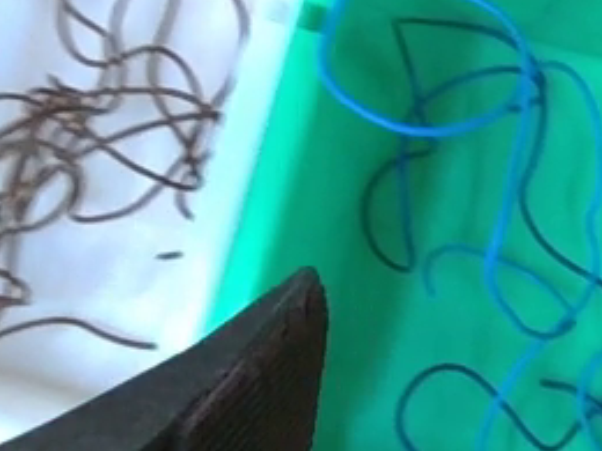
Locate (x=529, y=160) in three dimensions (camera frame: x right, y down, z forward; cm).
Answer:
(7.1, -2.0, 30.1)

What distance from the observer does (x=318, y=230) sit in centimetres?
26.9

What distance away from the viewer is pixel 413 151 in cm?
31.0

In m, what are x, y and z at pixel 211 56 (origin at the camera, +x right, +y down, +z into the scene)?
(-0.027, -0.054, 0.330)

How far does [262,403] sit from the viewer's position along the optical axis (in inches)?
4.42

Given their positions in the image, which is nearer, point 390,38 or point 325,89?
point 325,89

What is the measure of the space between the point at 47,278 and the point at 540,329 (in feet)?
0.512

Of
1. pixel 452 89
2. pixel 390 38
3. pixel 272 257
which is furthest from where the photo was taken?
pixel 452 89

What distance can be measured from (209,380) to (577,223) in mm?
214

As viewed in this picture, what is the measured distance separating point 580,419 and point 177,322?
124 mm

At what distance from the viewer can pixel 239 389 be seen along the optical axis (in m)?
0.103

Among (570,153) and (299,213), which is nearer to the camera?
(299,213)

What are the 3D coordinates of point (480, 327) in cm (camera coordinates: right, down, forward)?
(5.5, 3.1, 30.3)

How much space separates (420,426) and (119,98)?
142 mm

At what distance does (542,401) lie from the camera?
29.6cm

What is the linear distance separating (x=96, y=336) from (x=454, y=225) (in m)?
0.118

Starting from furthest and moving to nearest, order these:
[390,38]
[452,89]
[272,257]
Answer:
[452,89], [390,38], [272,257]

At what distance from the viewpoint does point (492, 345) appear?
30.2 centimetres

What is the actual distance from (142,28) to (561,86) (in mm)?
137

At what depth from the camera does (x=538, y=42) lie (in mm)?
301

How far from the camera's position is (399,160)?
311 mm

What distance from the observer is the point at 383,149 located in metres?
0.311
